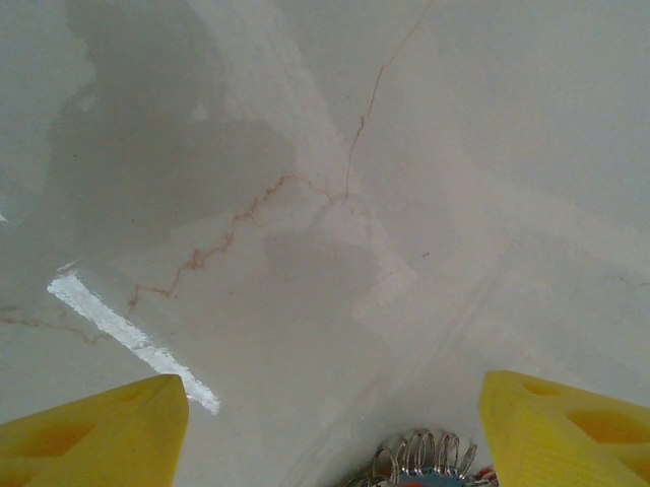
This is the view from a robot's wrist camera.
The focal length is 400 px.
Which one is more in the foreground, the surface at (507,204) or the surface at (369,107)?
surface at (369,107)
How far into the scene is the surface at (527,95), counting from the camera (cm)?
15.5
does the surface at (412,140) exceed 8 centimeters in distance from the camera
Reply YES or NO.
YES.
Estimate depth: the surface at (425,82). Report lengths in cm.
13.7
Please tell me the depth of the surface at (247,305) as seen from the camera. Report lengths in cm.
14.7
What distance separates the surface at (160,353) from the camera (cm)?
14.2
